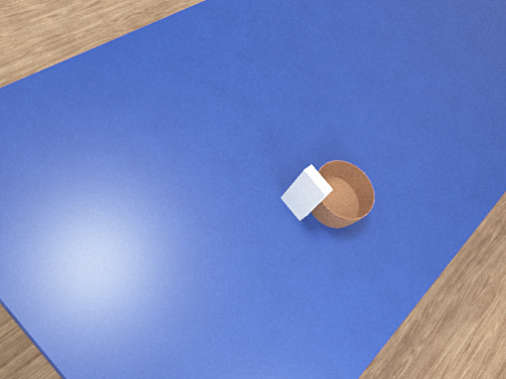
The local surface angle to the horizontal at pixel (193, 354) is 0 deg.
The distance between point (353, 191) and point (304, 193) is 17 cm.
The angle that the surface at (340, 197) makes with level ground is 0 deg.
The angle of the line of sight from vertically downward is 33 deg.
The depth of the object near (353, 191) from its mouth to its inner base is 5 cm.
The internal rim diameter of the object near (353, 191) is 13 cm.
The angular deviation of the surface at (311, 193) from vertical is 0 deg.
